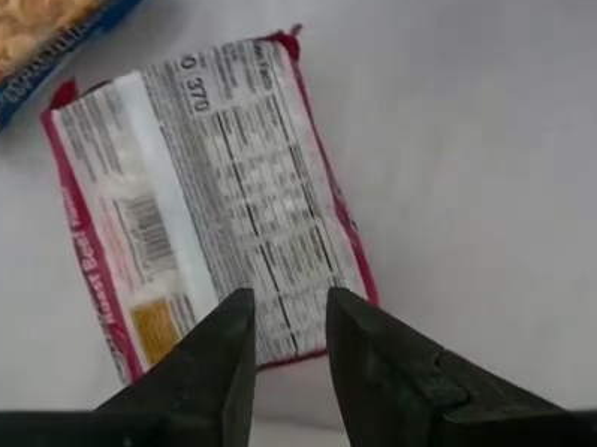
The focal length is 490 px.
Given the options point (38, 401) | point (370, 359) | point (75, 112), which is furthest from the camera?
point (38, 401)

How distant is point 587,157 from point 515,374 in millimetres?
96

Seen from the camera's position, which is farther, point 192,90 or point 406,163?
point 406,163

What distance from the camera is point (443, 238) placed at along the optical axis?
216 millimetres

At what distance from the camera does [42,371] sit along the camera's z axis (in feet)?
0.69

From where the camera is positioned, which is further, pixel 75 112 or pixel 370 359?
pixel 75 112

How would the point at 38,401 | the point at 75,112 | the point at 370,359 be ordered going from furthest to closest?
1. the point at 38,401
2. the point at 75,112
3. the point at 370,359

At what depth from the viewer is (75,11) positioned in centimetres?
18.3

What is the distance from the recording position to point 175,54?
0.22 m

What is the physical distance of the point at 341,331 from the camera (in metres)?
0.09

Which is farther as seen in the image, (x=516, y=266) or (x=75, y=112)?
(x=516, y=266)

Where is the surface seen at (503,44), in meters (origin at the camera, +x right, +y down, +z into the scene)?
(0.087, -0.077, 0.219)

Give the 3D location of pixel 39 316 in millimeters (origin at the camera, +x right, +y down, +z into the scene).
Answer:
(-120, 43, 212)

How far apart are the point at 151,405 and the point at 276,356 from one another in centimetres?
13.4

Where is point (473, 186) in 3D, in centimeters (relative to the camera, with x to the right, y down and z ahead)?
(7.4, -1.6, 21.6)

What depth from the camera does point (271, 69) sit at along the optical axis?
0.588 feet

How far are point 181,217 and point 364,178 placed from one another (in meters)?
0.08

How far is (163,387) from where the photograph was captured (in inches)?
2.41

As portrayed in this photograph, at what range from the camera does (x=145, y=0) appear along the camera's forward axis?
0.22m

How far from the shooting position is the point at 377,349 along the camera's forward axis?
7.6cm

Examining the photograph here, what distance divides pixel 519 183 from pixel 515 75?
46 mm

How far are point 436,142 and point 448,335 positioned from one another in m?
0.08

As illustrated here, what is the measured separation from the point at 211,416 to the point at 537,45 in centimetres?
22.1
